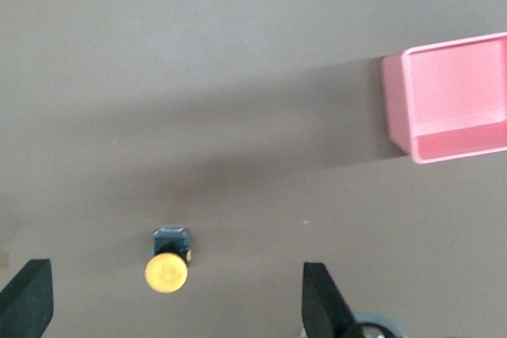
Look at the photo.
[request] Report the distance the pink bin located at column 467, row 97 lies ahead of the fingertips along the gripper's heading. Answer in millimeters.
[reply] 299 millimeters
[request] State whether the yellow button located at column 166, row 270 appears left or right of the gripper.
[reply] left
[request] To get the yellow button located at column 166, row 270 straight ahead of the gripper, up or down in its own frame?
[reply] down
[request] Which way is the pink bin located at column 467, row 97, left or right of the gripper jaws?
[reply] right
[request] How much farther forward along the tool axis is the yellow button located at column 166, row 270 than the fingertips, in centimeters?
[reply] 23.3 centimeters
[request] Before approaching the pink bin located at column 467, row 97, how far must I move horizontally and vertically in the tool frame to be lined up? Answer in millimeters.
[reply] right 293 millimeters, up 48 millimeters
